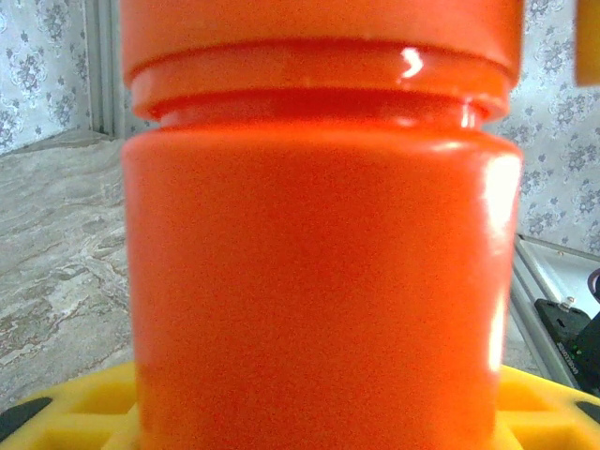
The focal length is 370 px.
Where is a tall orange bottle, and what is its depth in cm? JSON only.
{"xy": [322, 192], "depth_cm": 4.3}
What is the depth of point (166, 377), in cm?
5.1
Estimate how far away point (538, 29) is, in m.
0.535
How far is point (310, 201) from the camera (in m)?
0.043
